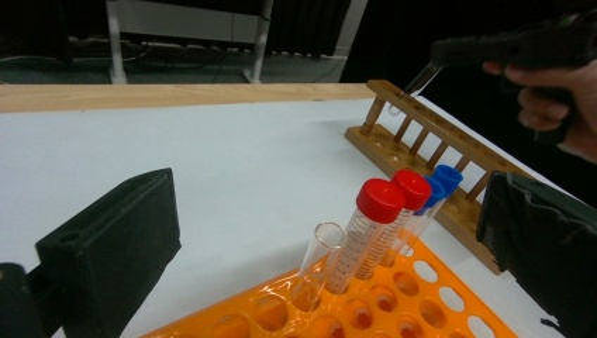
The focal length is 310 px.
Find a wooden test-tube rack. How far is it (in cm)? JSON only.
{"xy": [382, 145], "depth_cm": 40.5}
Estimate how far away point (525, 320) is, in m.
0.26
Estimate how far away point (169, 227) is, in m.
0.08
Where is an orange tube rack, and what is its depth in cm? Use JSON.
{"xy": [413, 302], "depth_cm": 18.6}
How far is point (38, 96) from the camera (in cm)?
35.1
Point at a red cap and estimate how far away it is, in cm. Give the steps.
Position in the image: (380, 199)
Edges: (360, 190), (400, 210)
Size in the image = √((400 − 360)² + (210 − 190)²) = 45 px
True size ≈ 2.0 cm
Distance = focal length × true size ÷ size in the image = 310 × 2.0 ÷ 45 = 13.8 cm
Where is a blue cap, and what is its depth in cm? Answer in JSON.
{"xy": [447, 175], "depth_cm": 18.2}
